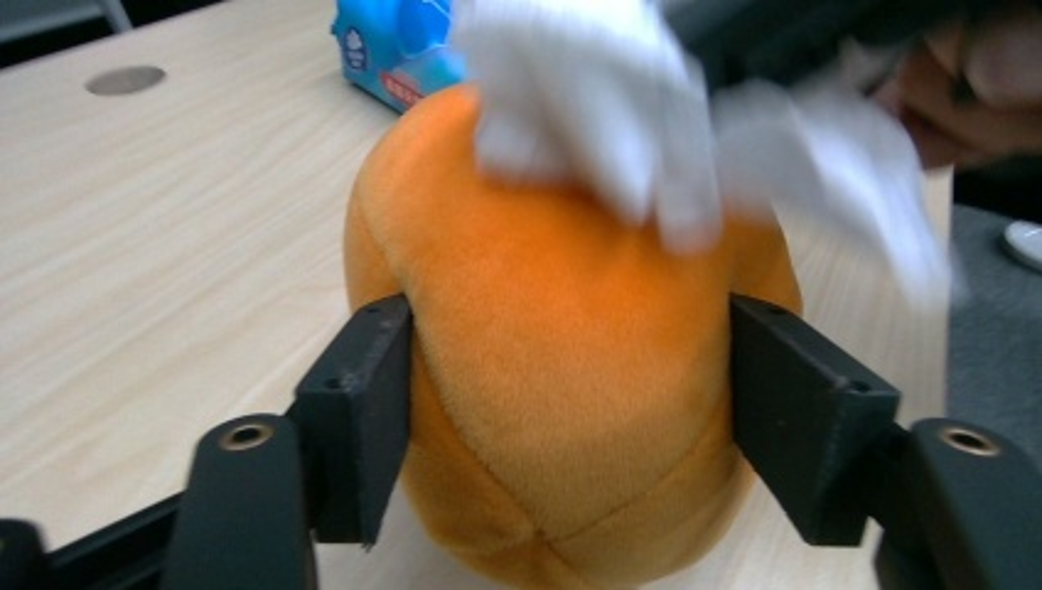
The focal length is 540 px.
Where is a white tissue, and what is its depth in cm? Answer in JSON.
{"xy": [603, 116], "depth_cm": 8.0}
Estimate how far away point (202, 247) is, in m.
0.256
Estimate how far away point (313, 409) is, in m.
0.067
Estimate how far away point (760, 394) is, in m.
0.086
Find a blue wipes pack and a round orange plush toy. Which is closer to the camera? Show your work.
Blue wipes pack: at (399, 60), depth ≈ 31.0 cm
Round orange plush toy: at (576, 475), depth ≈ 9.7 cm
Depths: 9.7 < 31.0
Closer: round orange plush toy
